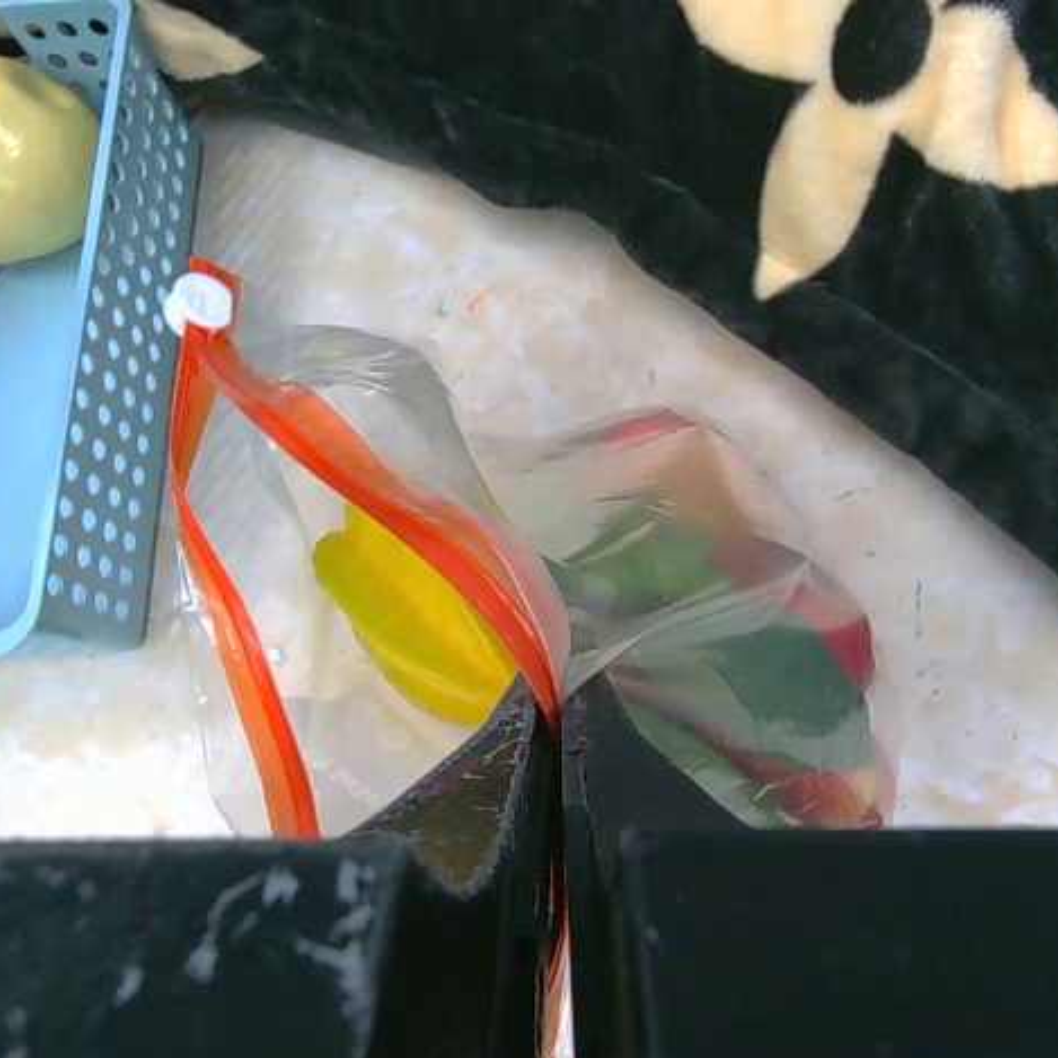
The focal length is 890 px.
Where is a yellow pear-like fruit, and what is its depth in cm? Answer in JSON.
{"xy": [3, 136], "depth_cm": 37.8}
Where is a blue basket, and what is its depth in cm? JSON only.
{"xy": [12, 517], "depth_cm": 40.1}
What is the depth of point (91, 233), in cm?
34.4
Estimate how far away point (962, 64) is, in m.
0.263
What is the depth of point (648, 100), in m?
0.309
